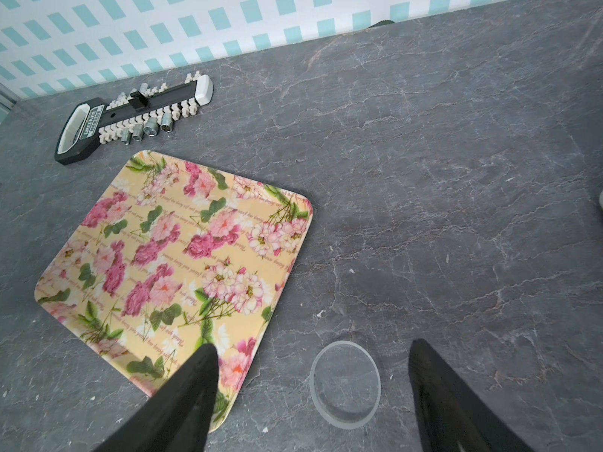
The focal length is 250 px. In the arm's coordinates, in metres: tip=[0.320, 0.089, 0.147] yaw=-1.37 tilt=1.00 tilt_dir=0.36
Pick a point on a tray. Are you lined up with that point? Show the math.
Tray: at (173, 242)
Where the gripper would land if it went straight down: (349, 369)
Offset right in the image ≈ -0.201 m
Offset up in the image ≈ 0.122 m
Image right, in the arm's axes = (cos(yaw), sin(yaw)) = (cos(-1.37), sin(-1.37)) = (0.199, -0.980)
Image up, in the arm's axes = (-sin(yaw), cos(yaw)) = (0.980, 0.199)
Move = offset right × image right + offset up × image up = -0.201 × (0.199, -0.980) + 0.122 × (0.980, 0.199) = (0.080, 0.221) m
New position = tip + move = (0.320, 0.089) + (0.080, 0.221) = (0.400, 0.310) m
Length of the move = √(0.080² + 0.221²) = 0.235 m
Lined up (within 0.02 m)? 0.235 ≥ 0.02, so no
